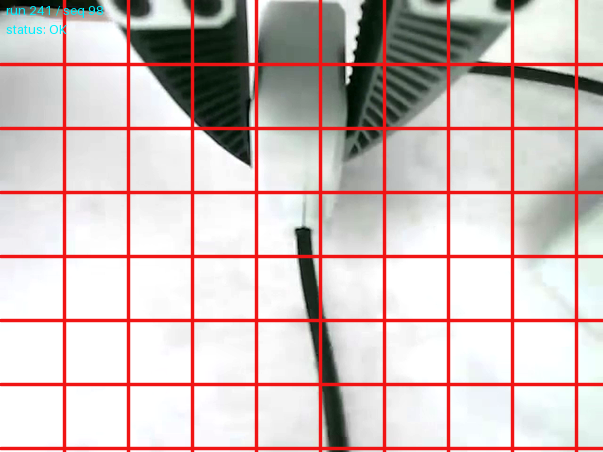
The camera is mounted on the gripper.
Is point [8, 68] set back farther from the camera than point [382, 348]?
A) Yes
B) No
A

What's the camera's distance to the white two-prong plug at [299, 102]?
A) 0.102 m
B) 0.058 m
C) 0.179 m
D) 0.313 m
A

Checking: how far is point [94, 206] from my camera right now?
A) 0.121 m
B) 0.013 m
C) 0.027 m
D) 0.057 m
A

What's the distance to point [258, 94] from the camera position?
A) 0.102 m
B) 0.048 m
A

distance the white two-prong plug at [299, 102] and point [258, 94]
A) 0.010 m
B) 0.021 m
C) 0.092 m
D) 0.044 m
A

